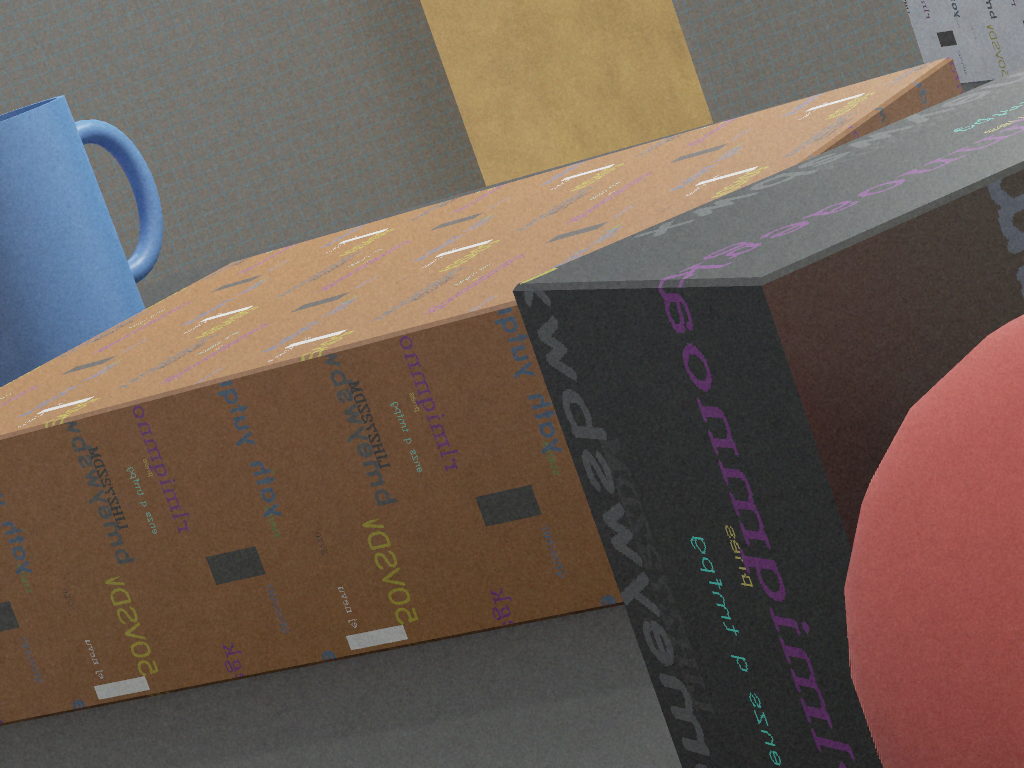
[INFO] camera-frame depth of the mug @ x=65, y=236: 113.3 centimeters
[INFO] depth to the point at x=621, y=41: 282.2 centimeters
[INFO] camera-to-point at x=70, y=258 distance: 113.3 centimeters
